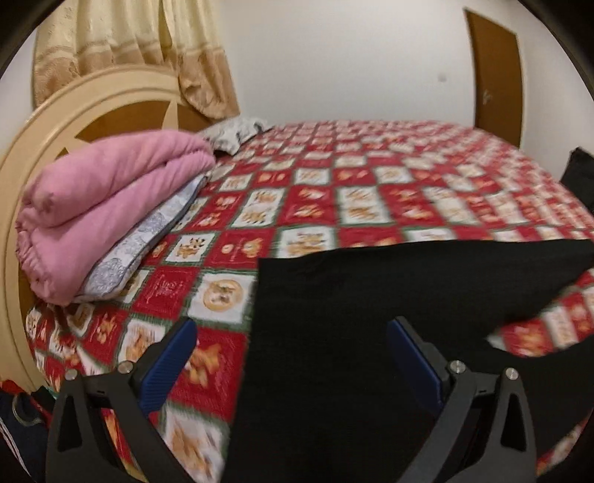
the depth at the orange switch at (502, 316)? no orange switch in view
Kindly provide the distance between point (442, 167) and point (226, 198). 23.8 inches
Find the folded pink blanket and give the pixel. (104, 207)
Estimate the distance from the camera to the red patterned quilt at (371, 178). 18.7 inches
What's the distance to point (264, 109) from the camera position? 71.2 inches
